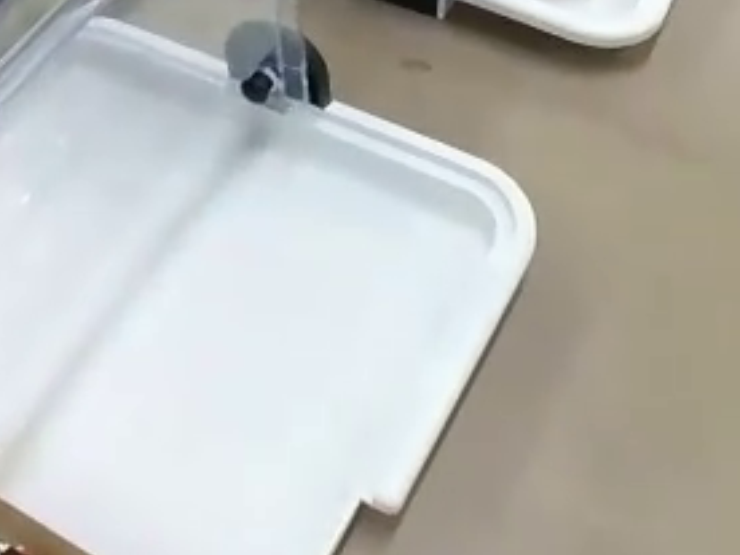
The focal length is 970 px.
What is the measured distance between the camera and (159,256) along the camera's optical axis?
1.518 feet

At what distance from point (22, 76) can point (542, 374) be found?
263 mm

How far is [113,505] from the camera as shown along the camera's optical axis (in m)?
0.39

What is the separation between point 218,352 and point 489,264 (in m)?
0.13

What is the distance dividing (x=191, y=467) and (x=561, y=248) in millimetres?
209

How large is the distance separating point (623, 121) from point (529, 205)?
85 millimetres

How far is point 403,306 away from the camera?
446mm

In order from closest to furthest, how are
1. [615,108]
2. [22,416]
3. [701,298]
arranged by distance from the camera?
[22,416] < [701,298] < [615,108]

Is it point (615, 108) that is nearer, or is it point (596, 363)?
point (596, 363)

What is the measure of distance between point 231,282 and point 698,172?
255 mm

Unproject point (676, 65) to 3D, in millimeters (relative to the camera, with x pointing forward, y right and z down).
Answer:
(551, 181, -128)

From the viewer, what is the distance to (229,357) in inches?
17.04

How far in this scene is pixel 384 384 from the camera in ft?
1.39

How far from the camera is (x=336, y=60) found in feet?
1.79

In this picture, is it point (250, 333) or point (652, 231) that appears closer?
point (250, 333)

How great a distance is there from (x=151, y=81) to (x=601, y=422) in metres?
0.30

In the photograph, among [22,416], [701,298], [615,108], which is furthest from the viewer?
[615,108]

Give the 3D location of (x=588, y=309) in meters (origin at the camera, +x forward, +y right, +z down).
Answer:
(0.456, 0.104, 0.015)

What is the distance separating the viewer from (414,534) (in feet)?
1.30

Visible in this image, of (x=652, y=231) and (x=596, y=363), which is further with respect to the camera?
(x=652, y=231)

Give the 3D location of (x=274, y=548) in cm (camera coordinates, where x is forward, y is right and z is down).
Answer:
(38.4, -4.0, 10.9)

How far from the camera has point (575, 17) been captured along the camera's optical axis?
0.53 meters

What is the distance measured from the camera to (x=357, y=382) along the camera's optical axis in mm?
426
